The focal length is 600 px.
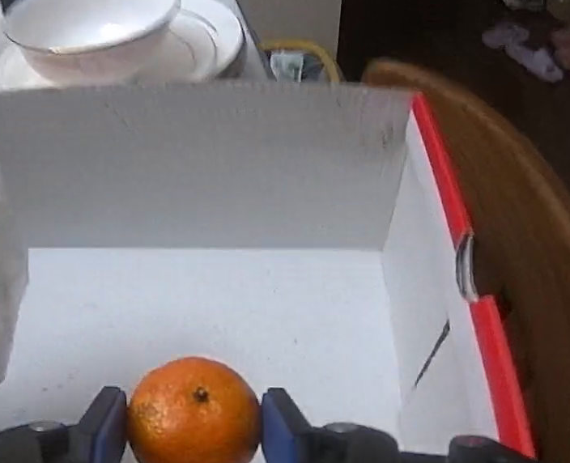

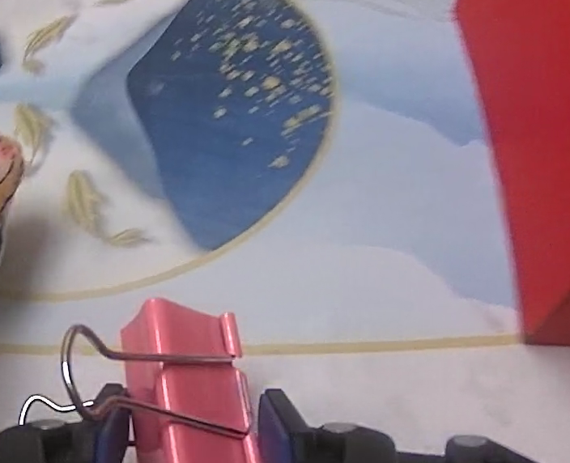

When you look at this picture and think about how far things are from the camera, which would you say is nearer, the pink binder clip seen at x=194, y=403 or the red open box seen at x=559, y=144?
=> The pink binder clip
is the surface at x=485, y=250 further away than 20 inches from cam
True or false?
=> False
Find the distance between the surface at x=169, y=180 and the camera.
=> About 10.2 inches
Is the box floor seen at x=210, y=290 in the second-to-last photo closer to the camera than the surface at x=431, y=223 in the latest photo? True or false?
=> False
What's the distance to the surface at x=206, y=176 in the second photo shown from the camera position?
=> About 10.3 inches
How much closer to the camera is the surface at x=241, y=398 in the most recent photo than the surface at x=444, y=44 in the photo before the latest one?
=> 75.4 inches
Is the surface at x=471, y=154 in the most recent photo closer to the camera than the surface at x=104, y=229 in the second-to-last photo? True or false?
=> True
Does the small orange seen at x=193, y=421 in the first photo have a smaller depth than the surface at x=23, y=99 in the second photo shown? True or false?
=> True
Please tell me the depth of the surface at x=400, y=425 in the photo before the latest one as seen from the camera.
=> About 10.9 inches
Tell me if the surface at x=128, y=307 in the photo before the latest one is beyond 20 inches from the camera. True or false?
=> False
